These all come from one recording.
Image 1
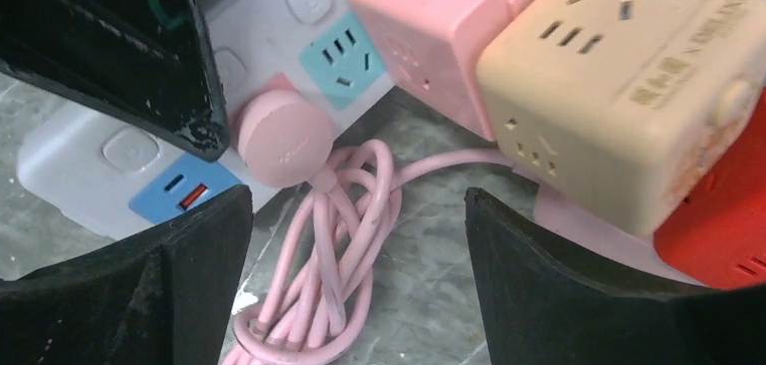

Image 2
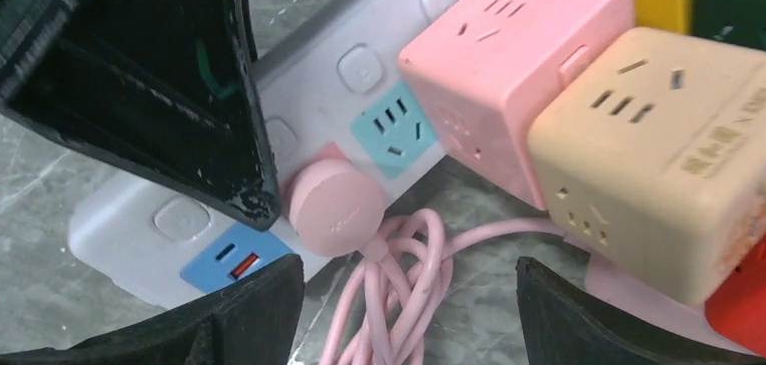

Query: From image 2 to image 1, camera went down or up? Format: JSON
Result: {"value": "down"}
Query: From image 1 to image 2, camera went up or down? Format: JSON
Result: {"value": "up"}
